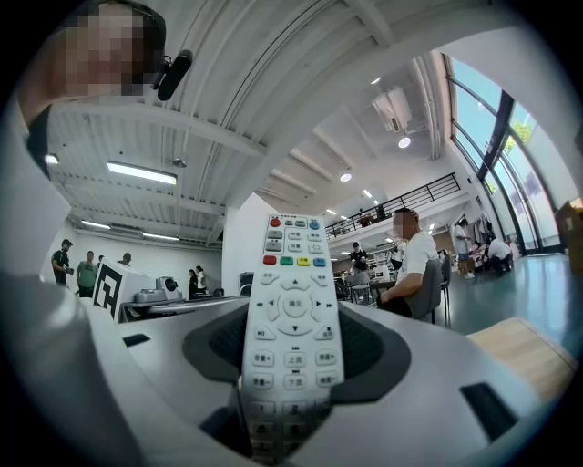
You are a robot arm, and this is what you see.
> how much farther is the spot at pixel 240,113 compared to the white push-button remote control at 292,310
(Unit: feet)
About 3.8 ft.
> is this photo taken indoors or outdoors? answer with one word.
indoors
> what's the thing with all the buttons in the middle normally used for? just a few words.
controlling a tv or similar device
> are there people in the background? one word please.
yes
